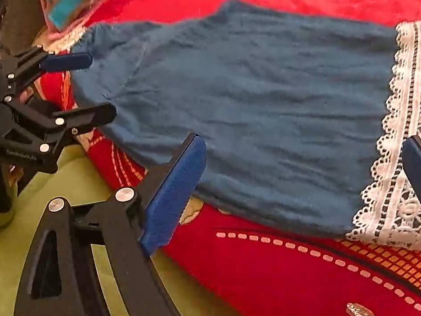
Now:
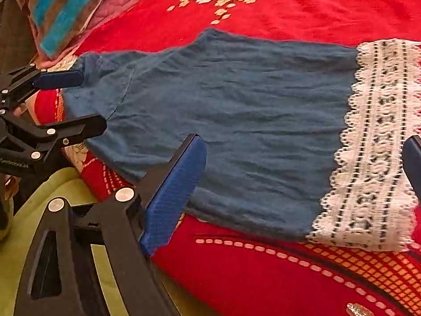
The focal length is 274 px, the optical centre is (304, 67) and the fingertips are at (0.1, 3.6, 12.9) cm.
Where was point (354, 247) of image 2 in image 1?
[396, 246]
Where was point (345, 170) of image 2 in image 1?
[387, 160]
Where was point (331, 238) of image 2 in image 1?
[374, 236]
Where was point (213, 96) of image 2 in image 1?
[236, 72]
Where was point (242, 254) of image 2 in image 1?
[269, 251]
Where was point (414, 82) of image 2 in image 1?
out of view
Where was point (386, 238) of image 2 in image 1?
out of view
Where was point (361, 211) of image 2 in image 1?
[408, 207]
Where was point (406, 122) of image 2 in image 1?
out of view
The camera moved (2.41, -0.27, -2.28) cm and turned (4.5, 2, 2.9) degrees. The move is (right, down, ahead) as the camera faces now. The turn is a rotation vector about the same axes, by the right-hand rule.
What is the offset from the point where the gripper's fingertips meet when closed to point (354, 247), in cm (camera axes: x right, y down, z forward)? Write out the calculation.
Same point in image 1: (396, 246)
Lens distortion: too large to triangulate
Depth by eye ≈ 15.0 cm
Right of the camera ≈ 3.3 cm
Down from the camera ≈ 12.0 cm
Offset = (right, down, depth) - fingertips = (3.3, 12.0, 15.0) - (0.1, 3.6, 12.9) = (3.2, 8.4, 2.1) cm
Would the fingertips close on that exact spot? no
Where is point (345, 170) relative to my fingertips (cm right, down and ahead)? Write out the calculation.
Same point in image 1: (387, 160)
Lens distortion: too large to triangulate
Depth by eye ≈ 19.6 cm
Right of the camera ≈ 3.1 cm
Down from the camera ≈ 7.9 cm
Offset = (right, down, depth) - fingertips = (3.1, 7.9, 19.6) - (0.1, 3.6, 12.9) = (3.0, 4.3, 6.7) cm
Would the fingertips close on that exact spot? no
